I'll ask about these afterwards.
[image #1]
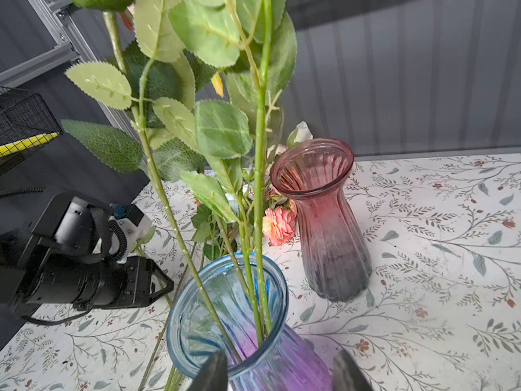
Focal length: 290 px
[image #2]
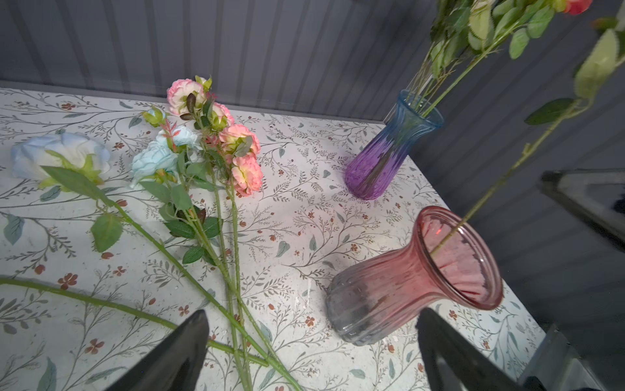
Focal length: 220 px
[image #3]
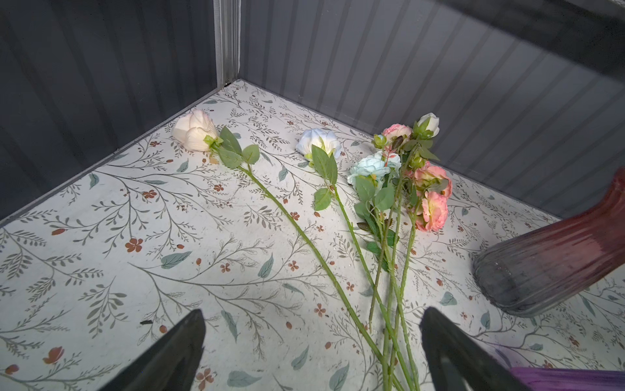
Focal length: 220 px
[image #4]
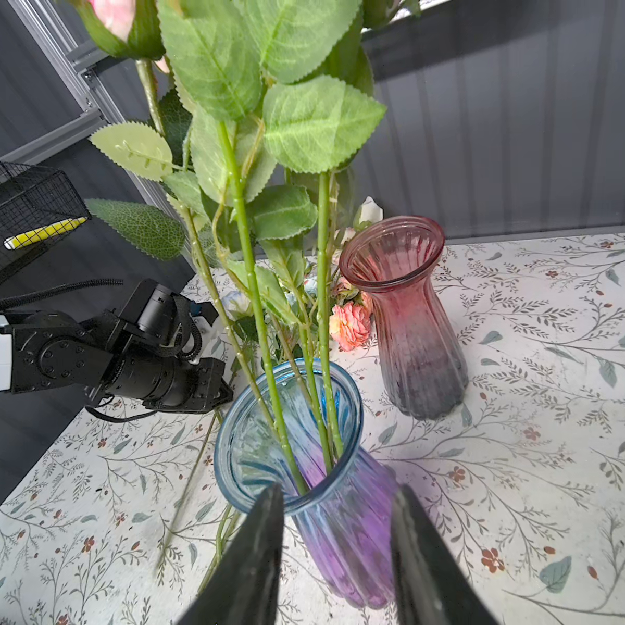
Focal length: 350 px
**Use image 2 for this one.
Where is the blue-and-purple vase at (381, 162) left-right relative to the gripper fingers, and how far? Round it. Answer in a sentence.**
Relative to the jaws, the side-to-side position of the blue-and-purple vase at (381, 162) is 6 inches to the right.

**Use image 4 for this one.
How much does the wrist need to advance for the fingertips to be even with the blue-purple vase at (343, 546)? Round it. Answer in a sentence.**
Along the gripper's pointing direction, the blue-purple vase at (343, 546) lies ahead of the fingertips by 4 inches.

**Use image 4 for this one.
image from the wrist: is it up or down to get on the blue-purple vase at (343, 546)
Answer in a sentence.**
Going by the hand-eye camera, the hand must shift toward the blue-purple vase at (343, 546) down.

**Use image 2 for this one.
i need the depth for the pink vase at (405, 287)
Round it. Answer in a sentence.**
Seen from the camera, the pink vase at (405, 287) lies at a depth of 9 inches.

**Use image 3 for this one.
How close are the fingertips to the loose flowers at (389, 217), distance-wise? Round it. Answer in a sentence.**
The separation between the fingertips and the loose flowers at (389, 217) measures 12 inches.

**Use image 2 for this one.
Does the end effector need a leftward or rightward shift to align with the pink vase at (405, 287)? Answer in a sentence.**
The pink vase at (405, 287) is positioned to the gripper's right.

